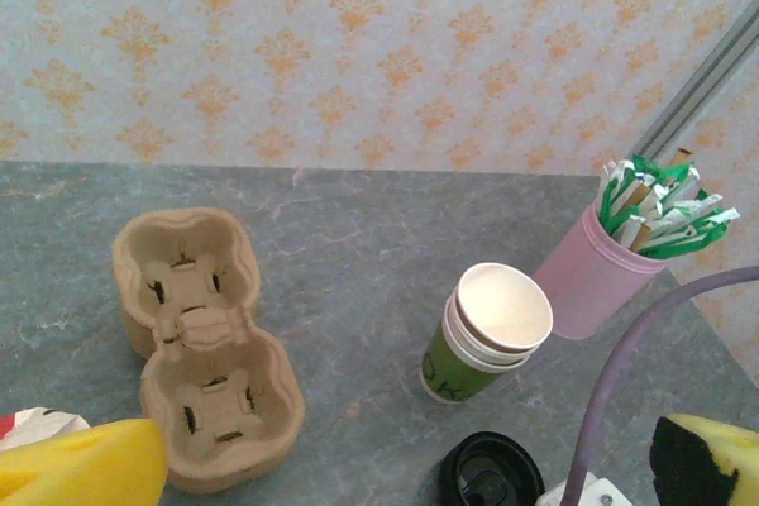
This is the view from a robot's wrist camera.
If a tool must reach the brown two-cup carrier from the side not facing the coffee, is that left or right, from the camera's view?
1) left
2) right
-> 1
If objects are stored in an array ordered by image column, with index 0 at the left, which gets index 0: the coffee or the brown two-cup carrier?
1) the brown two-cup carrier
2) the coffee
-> 1
